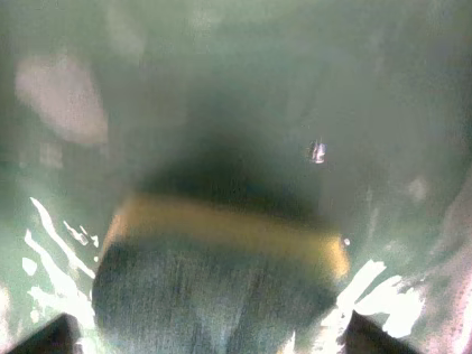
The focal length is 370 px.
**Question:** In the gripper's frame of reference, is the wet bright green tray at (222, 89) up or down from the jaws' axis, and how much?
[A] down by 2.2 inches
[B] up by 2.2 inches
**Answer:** [B] up by 2.2 inches

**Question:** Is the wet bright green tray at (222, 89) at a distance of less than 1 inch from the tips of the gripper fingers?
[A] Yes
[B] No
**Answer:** [B] No

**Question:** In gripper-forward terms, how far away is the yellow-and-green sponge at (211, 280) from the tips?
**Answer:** 0.3 inches

